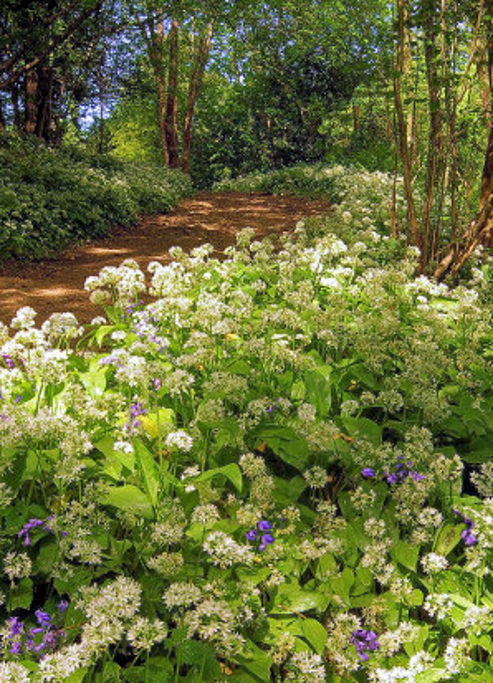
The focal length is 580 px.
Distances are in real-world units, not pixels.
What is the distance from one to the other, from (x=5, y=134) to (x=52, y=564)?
13599 millimetres

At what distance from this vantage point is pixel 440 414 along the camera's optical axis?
302cm

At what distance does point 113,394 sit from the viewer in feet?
10.2

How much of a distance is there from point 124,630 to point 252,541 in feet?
2.14

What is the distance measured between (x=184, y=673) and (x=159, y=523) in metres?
0.51

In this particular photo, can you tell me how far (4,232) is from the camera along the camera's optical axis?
30.6 feet

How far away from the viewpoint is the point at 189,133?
25.1m

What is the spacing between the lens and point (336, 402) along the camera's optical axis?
3.50 meters

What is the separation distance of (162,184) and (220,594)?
15.3 metres

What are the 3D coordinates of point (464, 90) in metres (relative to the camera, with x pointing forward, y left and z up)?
(5.57, -2.17, 2.51)

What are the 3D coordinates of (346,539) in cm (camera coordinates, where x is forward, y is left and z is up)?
(250, -44, -85)

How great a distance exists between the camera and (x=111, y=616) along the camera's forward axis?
1.82 meters

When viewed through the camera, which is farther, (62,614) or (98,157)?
(98,157)

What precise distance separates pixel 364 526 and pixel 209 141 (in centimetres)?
2825

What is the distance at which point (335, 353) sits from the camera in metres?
4.07

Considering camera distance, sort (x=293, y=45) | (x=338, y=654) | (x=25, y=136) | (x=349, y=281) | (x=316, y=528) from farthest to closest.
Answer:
(x=293, y=45) > (x=25, y=136) > (x=349, y=281) > (x=316, y=528) > (x=338, y=654)

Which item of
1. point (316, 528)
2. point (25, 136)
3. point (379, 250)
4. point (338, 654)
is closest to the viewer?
point (338, 654)

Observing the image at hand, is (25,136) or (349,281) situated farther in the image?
(25,136)

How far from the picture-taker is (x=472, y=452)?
3142 millimetres

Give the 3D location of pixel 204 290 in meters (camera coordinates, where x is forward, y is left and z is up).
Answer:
(4.73, 0.33, 0.42)

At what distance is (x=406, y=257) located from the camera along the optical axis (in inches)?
242

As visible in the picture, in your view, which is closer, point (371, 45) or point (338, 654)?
point (338, 654)

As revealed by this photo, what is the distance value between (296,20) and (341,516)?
20.3 meters
